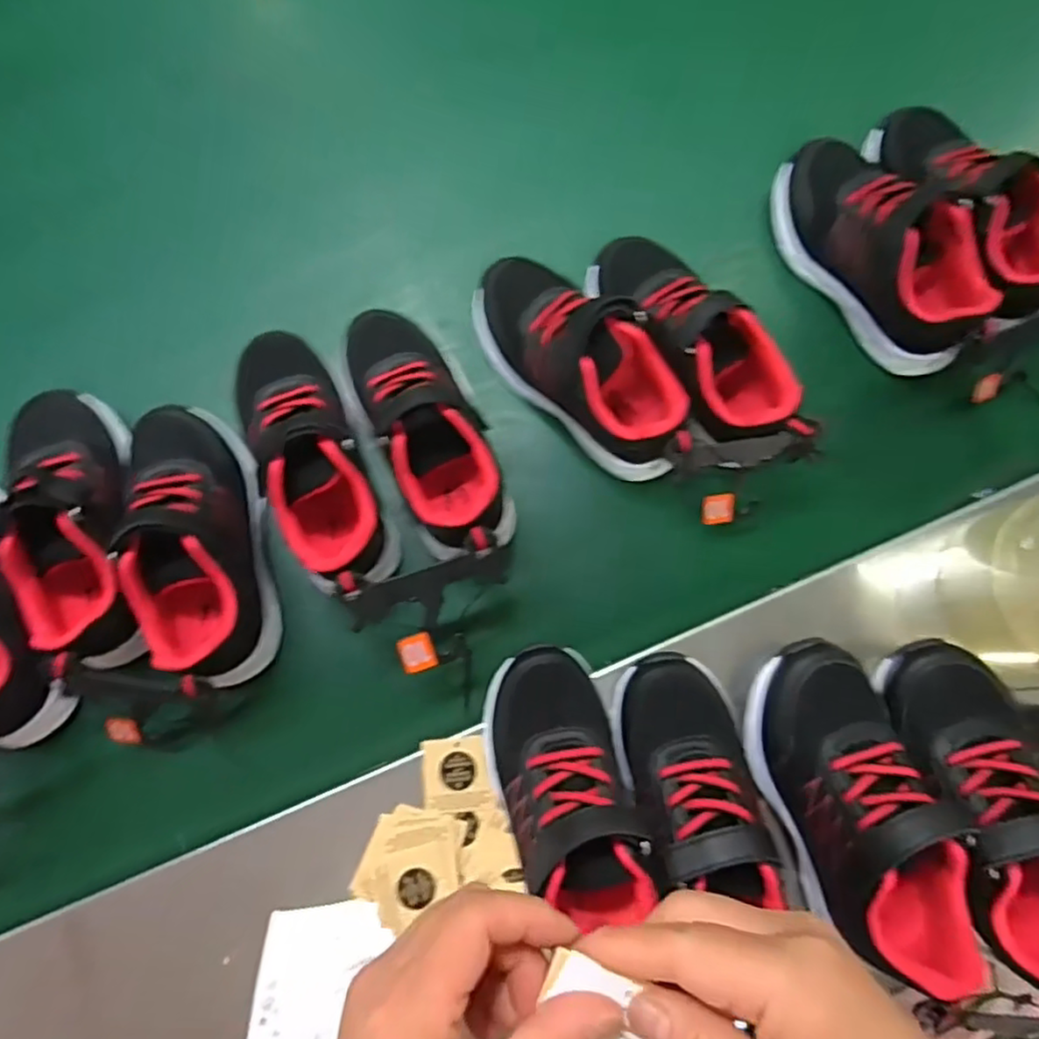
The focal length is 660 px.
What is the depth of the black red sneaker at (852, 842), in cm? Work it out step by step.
Edges: (794, 642), (953, 1003)
Real span parallel to the image plane ≈ 22.0 cm
Span in pixels = √((953 − 794)² + (1003 − 642)²) = 394 px
Depth = focal length × real span / span in pixels = 660 × 22.0 / 394 = 36.9 cm
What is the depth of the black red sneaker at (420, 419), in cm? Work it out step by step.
Edges: (373, 309), (485, 551)
Real span parallel to the image plane ≈ 18.0 cm
Span in pixels = √((485 − 373)² + (551 − 309)²) = 267 px
Depth = focal length × real span / span in pixels = 660 × 18.0 / 267 = 44.5 cm
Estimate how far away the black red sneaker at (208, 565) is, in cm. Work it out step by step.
Edges: (165, 405), (217, 689)
Real span parallel to the image plane ≈ 18.6 cm
Span in pixels = √((217 − 165)² + (689 − 405)²) = 289 px
Depth = focal length × real span / span in pixels = 660 × 18.6 / 289 = 42.5 cm
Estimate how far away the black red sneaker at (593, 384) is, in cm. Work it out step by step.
Edges: (484, 273), (677, 445)
Real span parallel to the image plane ≈ 17.8 cm
Span in pixels = √((677 − 484)² + (445 − 273)²) = 259 px
Depth = focal length × real span / span in pixels = 660 × 17.8 / 259 = 45.4 cm
